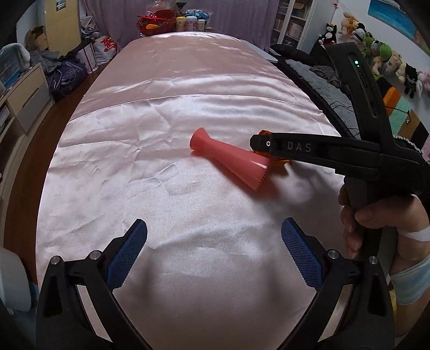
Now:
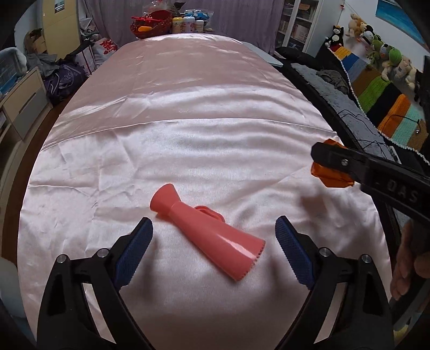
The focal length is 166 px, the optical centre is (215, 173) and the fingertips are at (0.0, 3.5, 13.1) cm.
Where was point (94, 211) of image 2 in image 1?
[136, 155]
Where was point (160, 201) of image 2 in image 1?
[199, 136]
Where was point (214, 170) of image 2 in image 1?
[231, 127]
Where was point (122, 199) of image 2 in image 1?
[162, 145]
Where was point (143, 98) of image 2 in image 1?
[167, 81]
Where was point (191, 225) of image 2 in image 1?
[222, 151]
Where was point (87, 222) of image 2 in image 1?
[130, 163]
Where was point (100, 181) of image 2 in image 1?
[139, 135]
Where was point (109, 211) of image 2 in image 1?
[151, 153]
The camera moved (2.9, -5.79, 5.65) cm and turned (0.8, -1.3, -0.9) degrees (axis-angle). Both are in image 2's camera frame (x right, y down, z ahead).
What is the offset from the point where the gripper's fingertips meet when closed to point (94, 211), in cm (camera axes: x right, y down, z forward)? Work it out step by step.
Same point in image 1: (136, 155)
Lens distortion: too large to triangulate
Depth ≈ 12.7 cm
Right of the camera ≈ -11.8 cm
Down from the camera ≈ 3.7 cm
Offset = (right, down, depth) − fingertips = (-11.8, 3.7, 12.7) − (0.0, 3.5, 13.1) = (-11.8, 0.2, -0.4) cm
Between the fingers? no
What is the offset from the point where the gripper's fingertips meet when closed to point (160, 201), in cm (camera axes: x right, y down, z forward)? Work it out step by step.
Same point in image 1: (199, 136)
Lens distortion: small
Corrected for the turn = (199, 136) rotated by (-0.8, 1.3, 0.9) degrees = (203, 138)
Parallax in y = 138 − 201 = -63 px
Pixels from centre = 138 − 173 = -35 px
Depth = (focal length × move down − pixels from centre × move ahead) / parallax = (166 × (-5.79) − (-35) × 5.65) / (-63) = (-961.14 − (-197.75)) / (-63) = -763.39 / (-63) = 12.1 cm
Right of the camera ≈ -4.2 cm
Down from the camera ≈ 2.1 cm
Offset = (right, down, depth) − fingertips = (-4.2, 2.1, 12.1) − (0.0, 3.5, 13.1) = (-4.2, -1.4, -1.0) cm
Between the fingers? maybe
